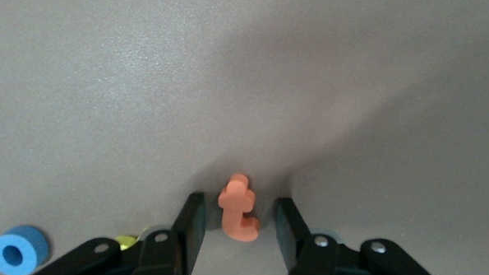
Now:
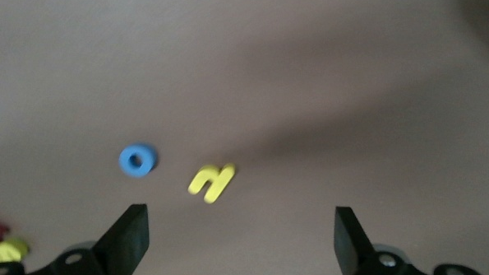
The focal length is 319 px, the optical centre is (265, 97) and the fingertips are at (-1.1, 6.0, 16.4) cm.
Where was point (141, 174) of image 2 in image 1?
[25, 273]
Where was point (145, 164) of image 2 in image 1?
[29, 258]
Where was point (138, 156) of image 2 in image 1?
[16, 248]
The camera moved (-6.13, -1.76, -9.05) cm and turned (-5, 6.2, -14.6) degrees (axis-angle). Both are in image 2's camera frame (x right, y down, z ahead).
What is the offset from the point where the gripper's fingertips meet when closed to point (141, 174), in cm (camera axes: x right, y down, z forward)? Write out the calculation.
In image 1: (25, 273)
Lens distortion: small
With the camera's turn undone = (25, 273) rotated by (5, -6.2, 14.6) degrees = (-60, 181)
Parallax in x = -60 - 141 = -201 px
Pixels from centre = -60 - 265 = -325 px
Depth = (focal length · move right - pixels from centre · move ahead) / parallax = (319 · (-6.13) - (-325) · (-9.05)) / (-201) = (-1955.47 - 2941.25) / (-201) = -4896.72 / (-201) = 24.4 cm
Right of the camera = (x - centre x) · depth / focal length = (141 - 265) · 24.4 / 319 = -9.5 cm
Down from the camera = (y - centre y) · depth / focal length = (174 - 97) · 24.4 / 319 = 5.9 cm
Offset = (right, down, depth) - fingertips = (-9.5, 5.9, 24.4) - (-1.1, 6.0, 16.4) = (-8.4, -0.1, 8.0) cm
Between the fingers? no
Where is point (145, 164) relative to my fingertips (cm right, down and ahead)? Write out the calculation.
In image 1: (29, 258)
Lens distortion: small
With the camera's turn undone = (29, 258) rotated by (5, -6.2, 14.6) degrees = (-53, 166)
Parallax in x = -53 - 145 = -198 px
Pixels from centre = -53 - 265 = -318 px
Depth = (focal length · move right - pixels from centre · move ahead) / parallax = (319 · (-6.13) - (-318) · (-9.05)) / (-198) = (-1955.47 - 2877.9) / (-198) = -4833.37 / (-198) = 24.4 cm
Right of the camera = (x - centre x) · depth / focal length = (145 - 265) · 24.4 / 319 = -9.2 cm
Down from the camera = (y - centre y) · depth / focal length = (164 - 97) · 24.4 / 319 = 5.1 cm
Offset = (right, down, depth) - fingertips = (-9.2, 5.1, 24.4) - (-1.1, 6.0, 16.4) = (-8.1, -0.9, 8.0) cm
Between the fingers? no
